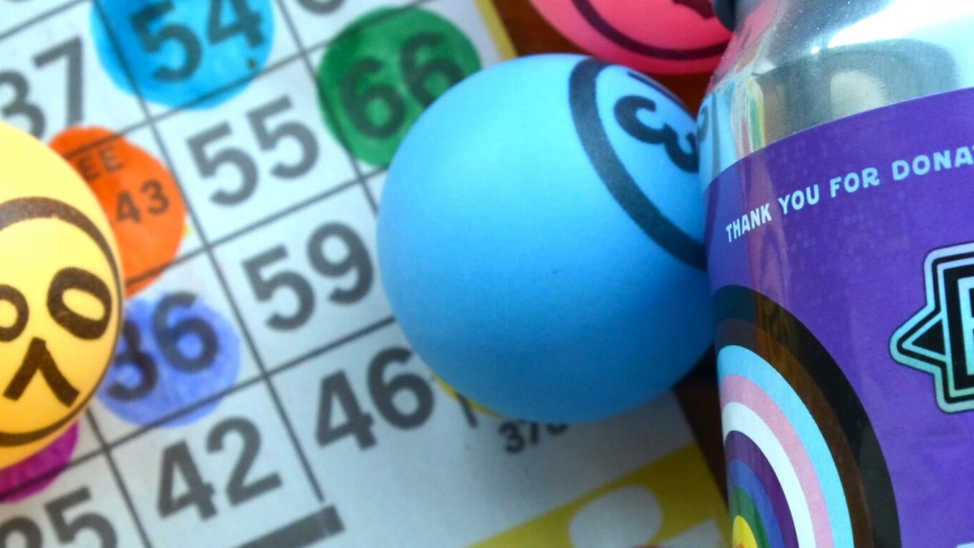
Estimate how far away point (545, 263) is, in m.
0.262
